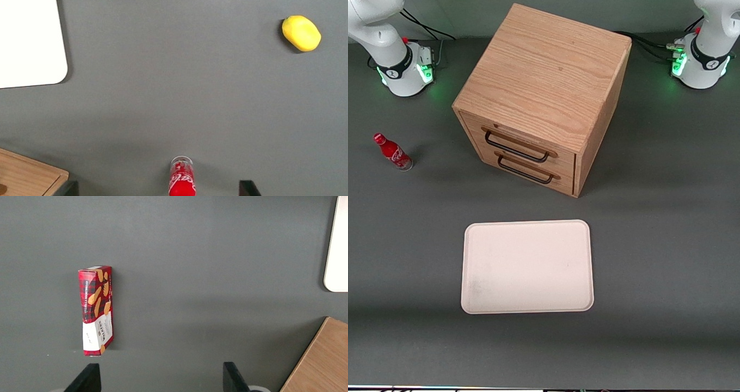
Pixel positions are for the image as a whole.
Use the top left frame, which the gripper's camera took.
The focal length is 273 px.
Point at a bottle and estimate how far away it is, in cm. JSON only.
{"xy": [182, 191], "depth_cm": 49.7}
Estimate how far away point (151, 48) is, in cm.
57.2
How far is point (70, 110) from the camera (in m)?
0.60
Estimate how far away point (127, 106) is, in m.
0.60
